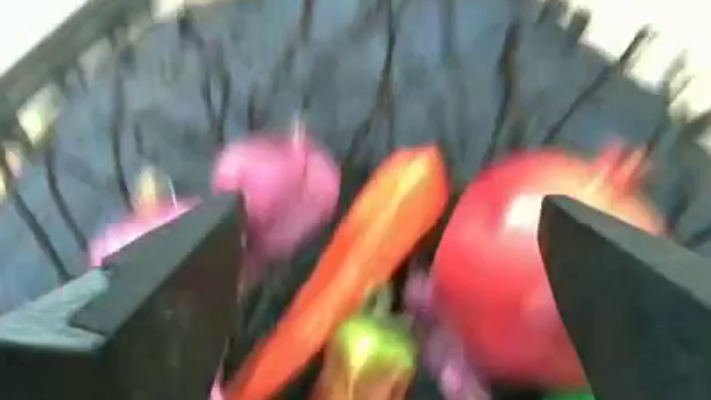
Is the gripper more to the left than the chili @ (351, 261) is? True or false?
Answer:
False
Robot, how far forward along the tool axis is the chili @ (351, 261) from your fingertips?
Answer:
8.1 centimeters
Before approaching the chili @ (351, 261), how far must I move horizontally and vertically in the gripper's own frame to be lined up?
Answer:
1.1 centimeters left; 6.3 centimeters down
